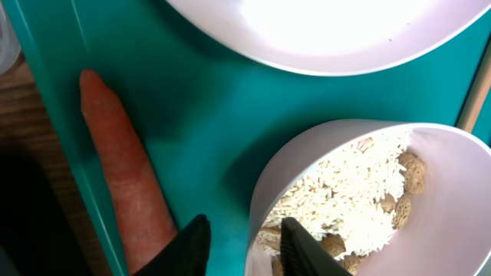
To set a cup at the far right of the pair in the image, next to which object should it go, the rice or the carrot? the rice
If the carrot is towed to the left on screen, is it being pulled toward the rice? no
